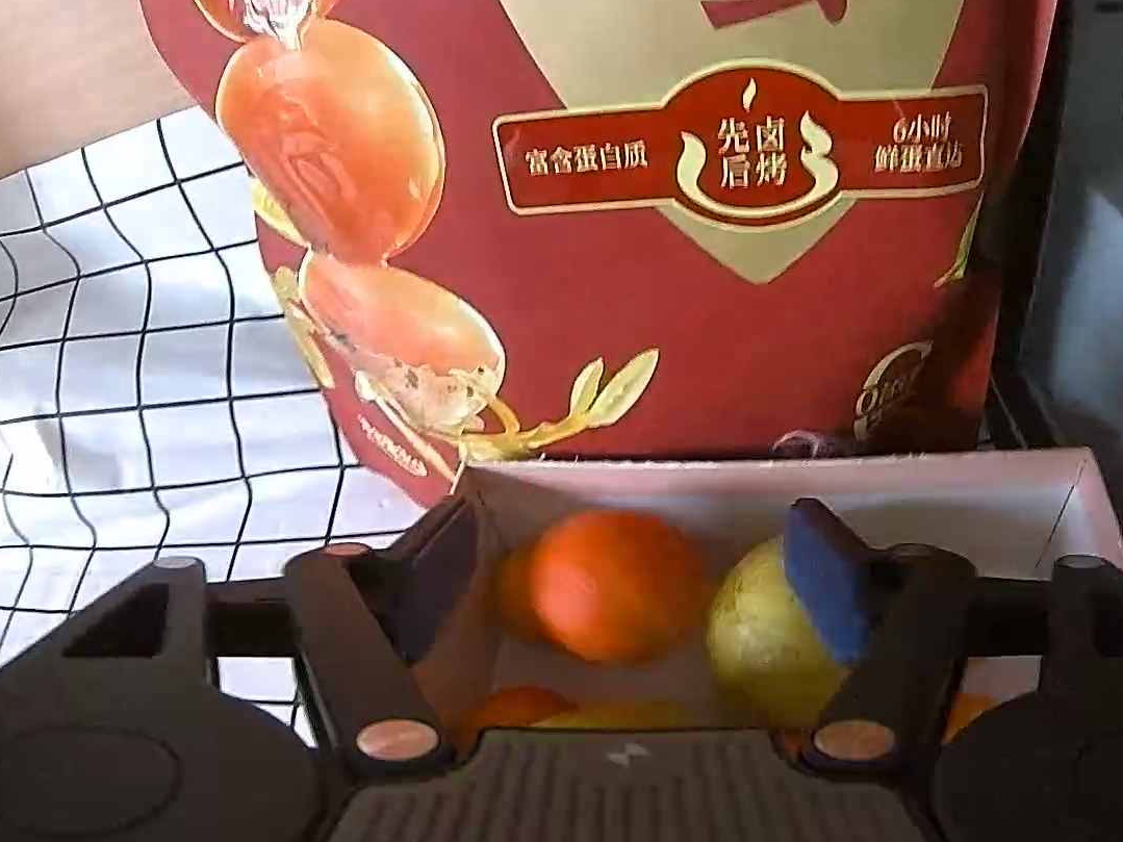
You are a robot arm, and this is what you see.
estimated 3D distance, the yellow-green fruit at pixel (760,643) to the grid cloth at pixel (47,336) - 0.35 m
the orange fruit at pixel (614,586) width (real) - 0.05 m
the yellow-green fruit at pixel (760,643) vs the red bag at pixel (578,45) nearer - the red bag
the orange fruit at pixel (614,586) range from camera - 0.21 m
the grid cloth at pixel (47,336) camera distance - 0.31 m
